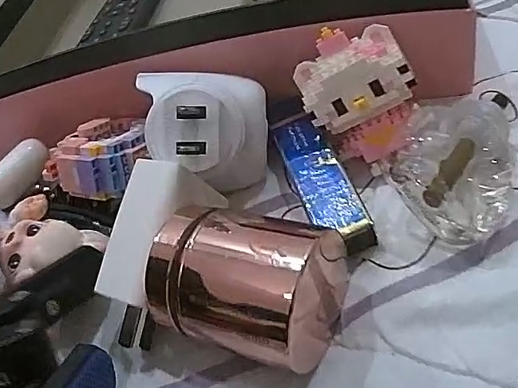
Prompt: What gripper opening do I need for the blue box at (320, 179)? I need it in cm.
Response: 2.0 centimetres.

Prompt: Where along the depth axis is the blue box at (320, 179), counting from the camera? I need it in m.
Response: 0.183 metres.

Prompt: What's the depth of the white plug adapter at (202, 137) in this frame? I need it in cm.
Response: 16.5 centimetres.

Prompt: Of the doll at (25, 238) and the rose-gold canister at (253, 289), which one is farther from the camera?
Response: The doll.

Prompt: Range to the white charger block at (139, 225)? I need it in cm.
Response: 15.4 centimetres.

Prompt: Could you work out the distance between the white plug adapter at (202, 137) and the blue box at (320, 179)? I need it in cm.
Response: 4.7 centimetres.

